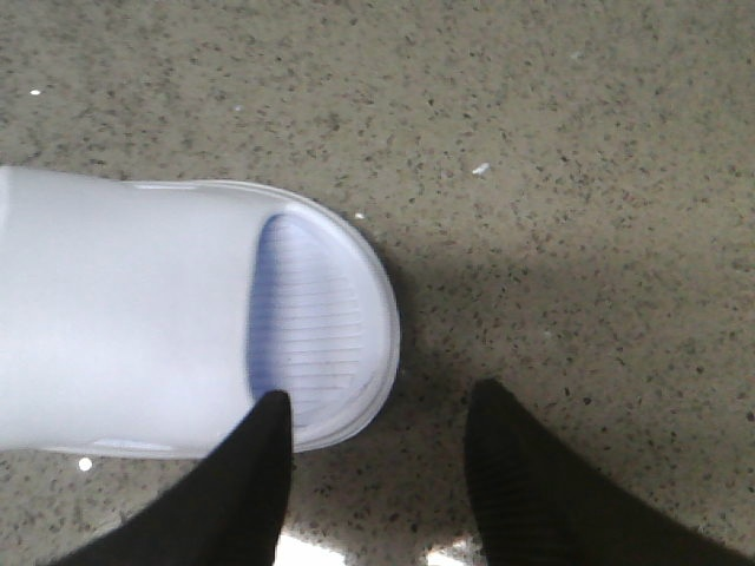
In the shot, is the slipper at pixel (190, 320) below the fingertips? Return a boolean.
False
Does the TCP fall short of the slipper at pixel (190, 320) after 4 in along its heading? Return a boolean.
False
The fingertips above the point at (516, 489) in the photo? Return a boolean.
True
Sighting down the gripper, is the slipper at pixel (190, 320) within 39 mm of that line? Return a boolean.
False
